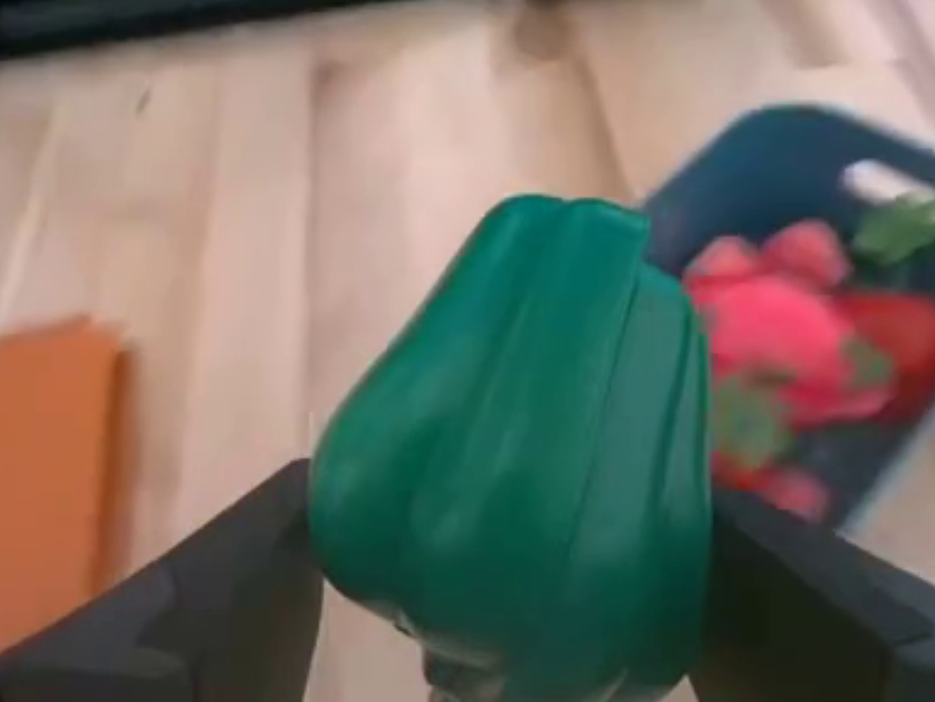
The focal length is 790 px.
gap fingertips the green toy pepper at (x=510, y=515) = 3 centimetres
